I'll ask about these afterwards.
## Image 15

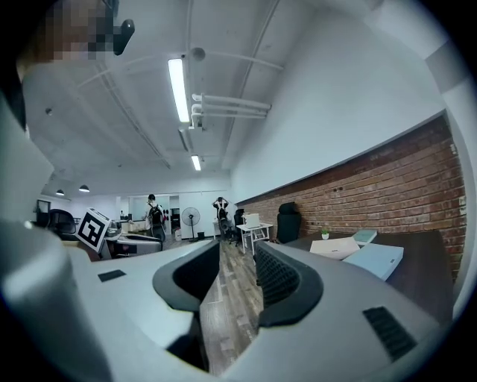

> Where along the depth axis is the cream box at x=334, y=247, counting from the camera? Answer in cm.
55 cm.
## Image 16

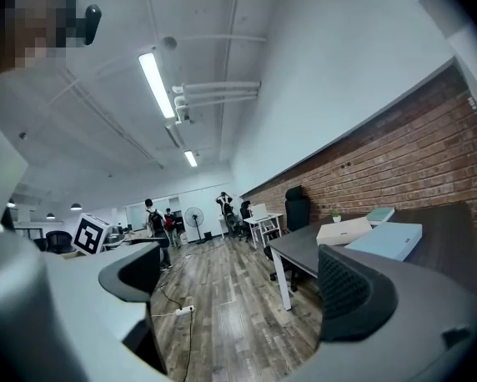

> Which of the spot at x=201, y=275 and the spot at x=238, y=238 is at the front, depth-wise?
The spot at x=201, y=275.
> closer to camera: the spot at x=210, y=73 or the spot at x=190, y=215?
The spot at x=210, y=73.
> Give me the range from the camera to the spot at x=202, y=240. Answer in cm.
465 cm.
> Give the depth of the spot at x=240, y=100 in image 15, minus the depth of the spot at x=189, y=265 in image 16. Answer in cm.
-104 cm.
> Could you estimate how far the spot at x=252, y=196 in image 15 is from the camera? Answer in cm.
284 cm.
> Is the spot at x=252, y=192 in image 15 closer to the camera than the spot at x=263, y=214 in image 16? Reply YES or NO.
NO.
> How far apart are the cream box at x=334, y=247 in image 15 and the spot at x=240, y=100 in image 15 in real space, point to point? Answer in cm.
213 cm.
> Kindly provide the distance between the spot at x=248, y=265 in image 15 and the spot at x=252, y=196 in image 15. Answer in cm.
157 cm.
